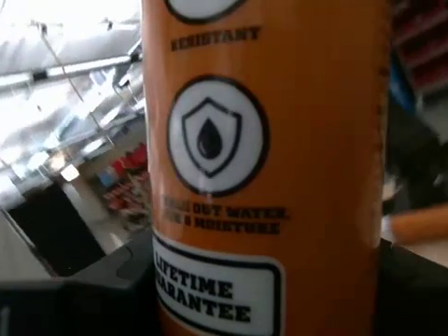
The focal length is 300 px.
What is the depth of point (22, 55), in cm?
307.3
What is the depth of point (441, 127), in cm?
301.6
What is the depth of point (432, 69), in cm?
369.6
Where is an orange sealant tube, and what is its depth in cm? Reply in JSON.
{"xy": [267, 68], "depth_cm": 5.0}
